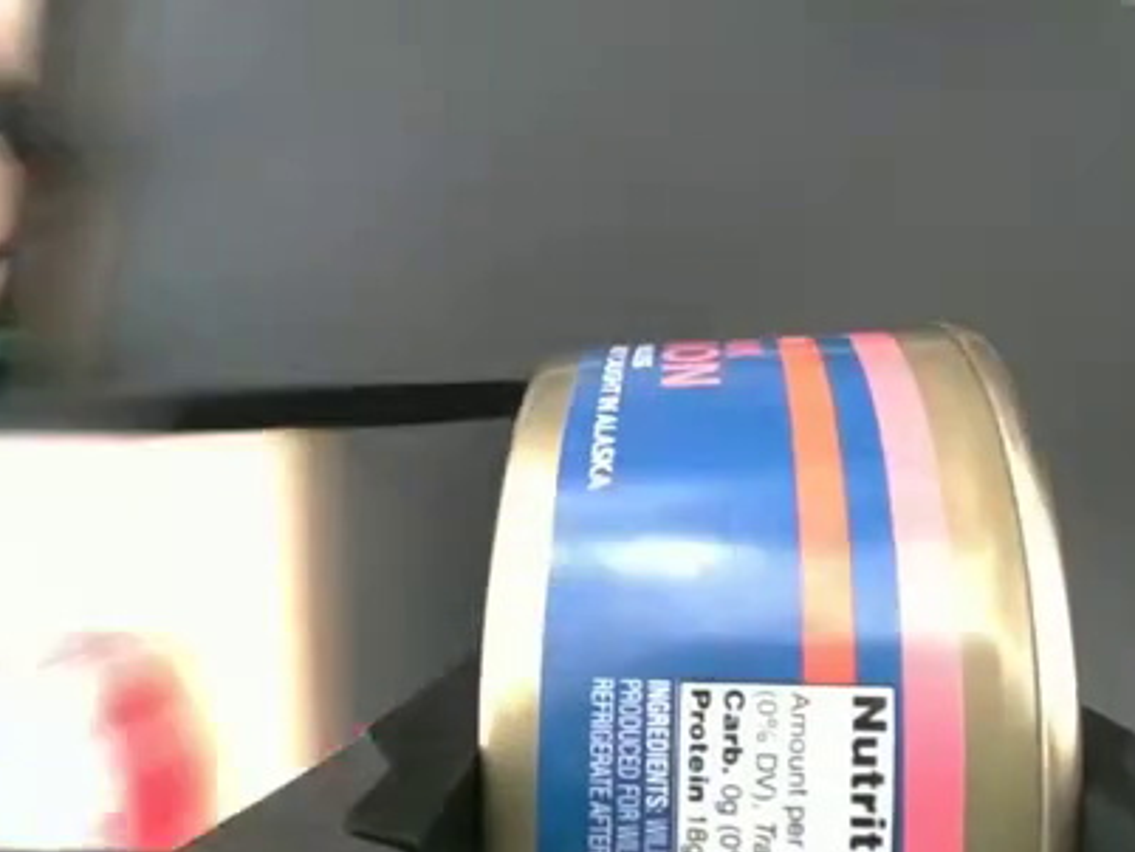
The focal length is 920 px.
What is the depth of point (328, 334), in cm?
41.3
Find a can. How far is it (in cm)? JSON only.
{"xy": [777, 667], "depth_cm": 7.1}
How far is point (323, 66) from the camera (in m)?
0.396
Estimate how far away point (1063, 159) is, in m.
0.241
